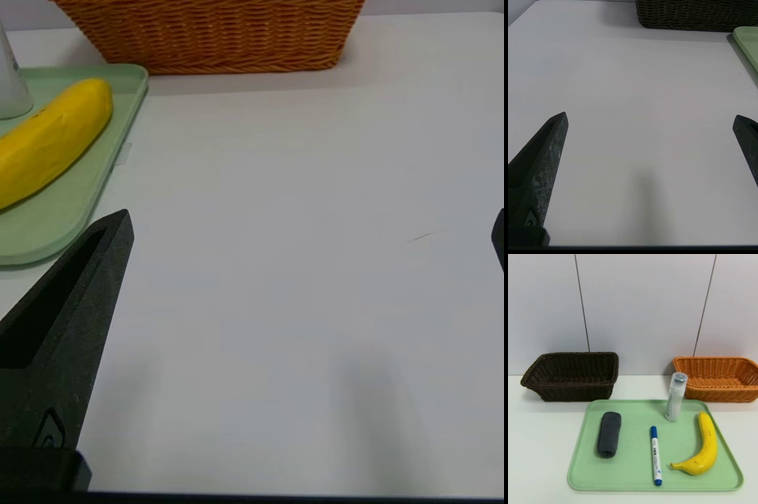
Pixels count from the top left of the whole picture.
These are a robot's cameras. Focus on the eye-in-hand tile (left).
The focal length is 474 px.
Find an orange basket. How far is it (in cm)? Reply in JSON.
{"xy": [211, 24], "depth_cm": 40.4}
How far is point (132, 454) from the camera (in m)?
0.18
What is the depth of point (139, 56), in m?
0.44
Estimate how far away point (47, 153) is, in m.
0.30
